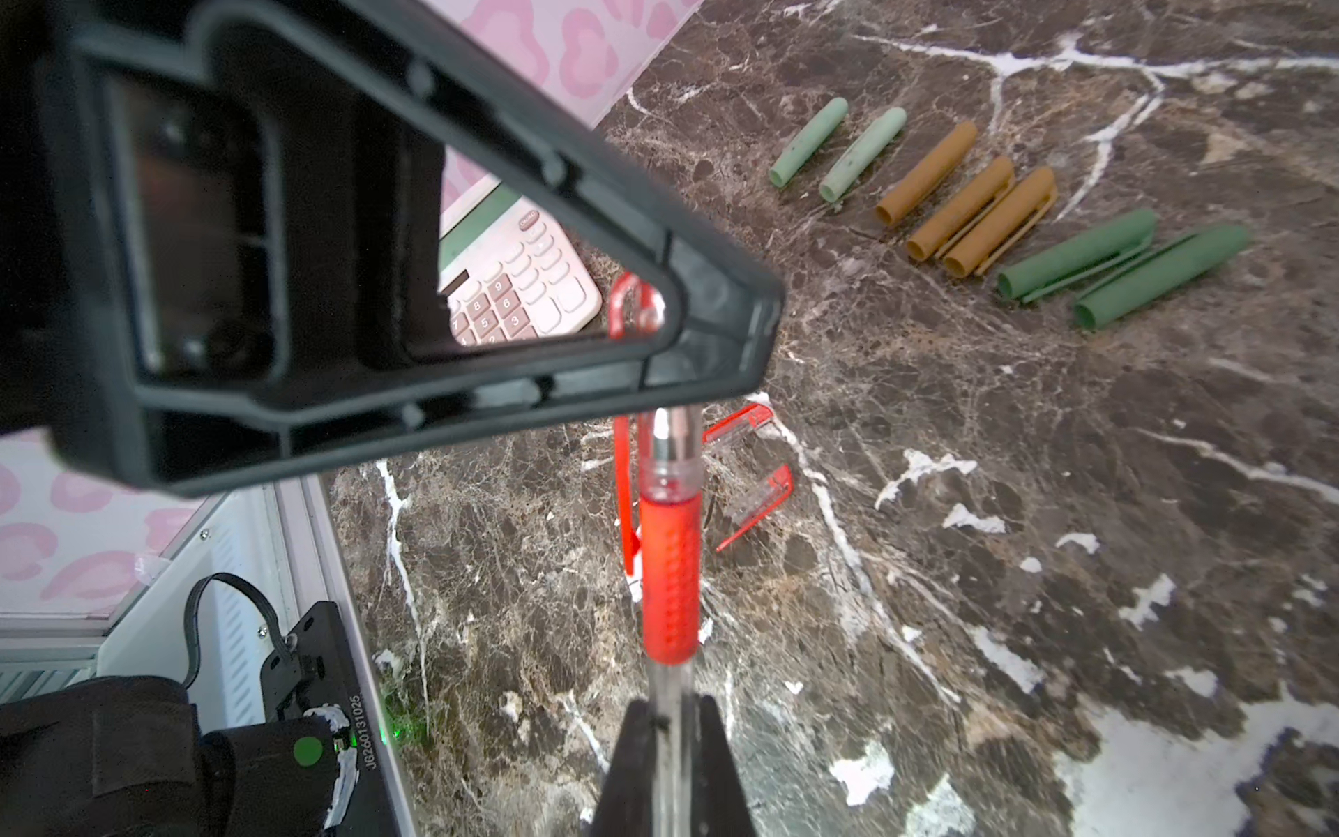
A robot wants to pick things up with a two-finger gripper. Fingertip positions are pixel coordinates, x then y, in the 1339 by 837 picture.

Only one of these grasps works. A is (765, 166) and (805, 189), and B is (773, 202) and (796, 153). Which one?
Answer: A

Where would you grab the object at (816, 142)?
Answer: [[766, 163], [815, 181]]

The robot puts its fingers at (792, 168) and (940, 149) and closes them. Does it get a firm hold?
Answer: No

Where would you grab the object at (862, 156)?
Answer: [[835, 149], [889, 172]]

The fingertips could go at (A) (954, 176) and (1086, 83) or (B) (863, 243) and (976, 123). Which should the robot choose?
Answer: B

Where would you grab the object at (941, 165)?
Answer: [[859, 236], [997, 135]]

